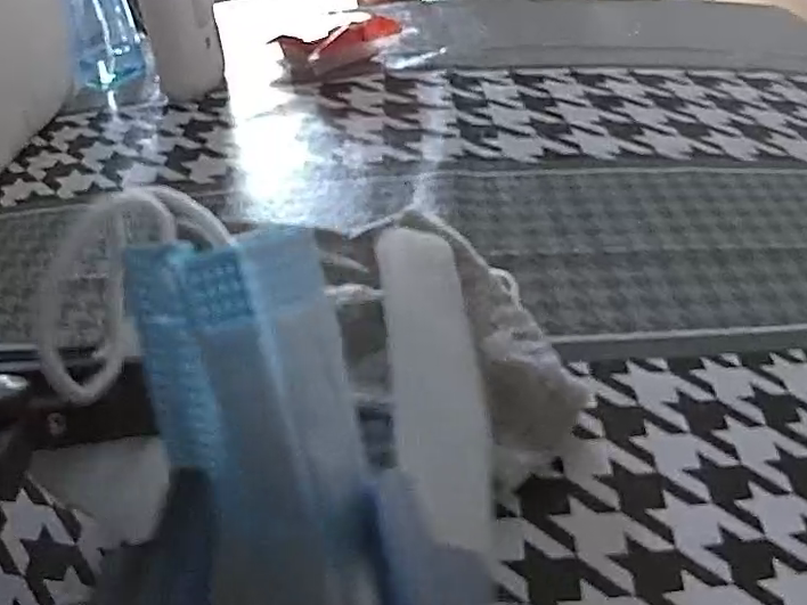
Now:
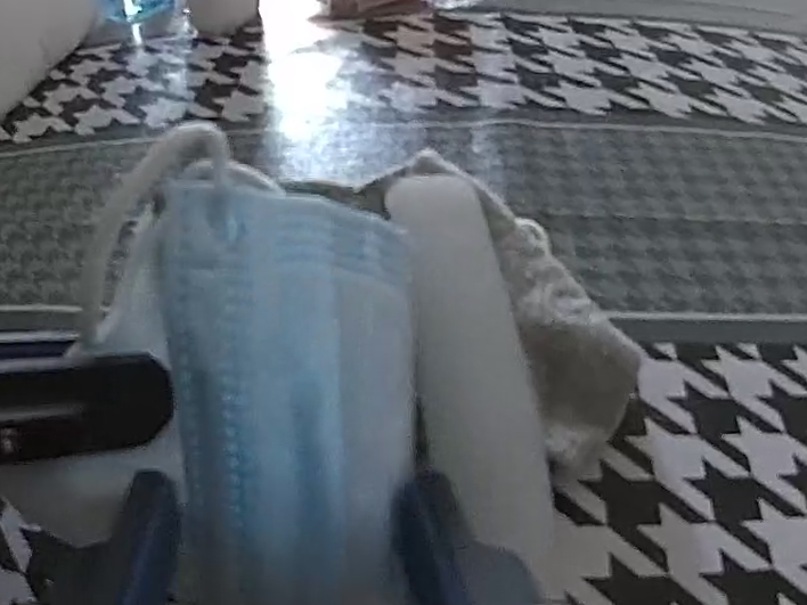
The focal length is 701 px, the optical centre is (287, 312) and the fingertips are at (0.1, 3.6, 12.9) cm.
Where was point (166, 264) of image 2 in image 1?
[148, 314]
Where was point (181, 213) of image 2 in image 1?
[160, 269]
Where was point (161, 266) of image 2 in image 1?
[143, 316]
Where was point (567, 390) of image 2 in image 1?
[513, 414]
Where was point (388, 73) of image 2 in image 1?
[340, 133]
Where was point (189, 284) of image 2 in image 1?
[169, 331]
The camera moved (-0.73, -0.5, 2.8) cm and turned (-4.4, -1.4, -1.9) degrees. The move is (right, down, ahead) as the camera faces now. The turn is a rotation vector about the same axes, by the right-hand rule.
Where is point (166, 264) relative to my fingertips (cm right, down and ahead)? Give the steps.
Match in image 1: (148, 314)
Lens distortion: small
Without the rotation = (148, 314) rotated by (4.4, 1.4, 1.9) degrees = (166, 256)
Shift in y = 256 - 264 = -8 px, too small to triangulate
Estimated depth ≈ 11.2 cm
Right of the camera = (x - centre x) · depth / focal length = (166 - 287) · 11.2 / 701 = -1.9 cm
Down from the camera = (y - centre y) · depth / focal length = (264 - 312) · 11.2 / 701 = -0.8 cm
Offset = (right, down, depth) - fingertips = (-1.9, -0.8, 11.2) - (0.1, 3.6, 12.9) = (-2.0, -4.4, -1.7) cm
Between the fingers? no
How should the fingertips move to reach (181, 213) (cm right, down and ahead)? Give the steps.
Match in image 1: (160, 269)
Lens distortion: small
Without the rotation = (160, 269) rotated by (4.4, 1.4, 1.9) degrees = (179, 211)
Shift in x = 179 - 181 = -2 px, too small to triangulate
Estimated depth ≈ 11.0 cm
Right of the camera = (x - centre x) · depth / focal length = (181 - 287) · 11.0 / 701 = -1.7 cm
Down from the camera = (y - centre y) · depth / focal length = (213 - 312) · 11.0 / 701 = -1.6 cm
Offset = (right, down, depth) - fingertips = (-1.7, -1.6, 11.0) - (0.1, 3.6, 12.9) = (-1.8, -5.2, -1.9) cm
Between the fingers? no
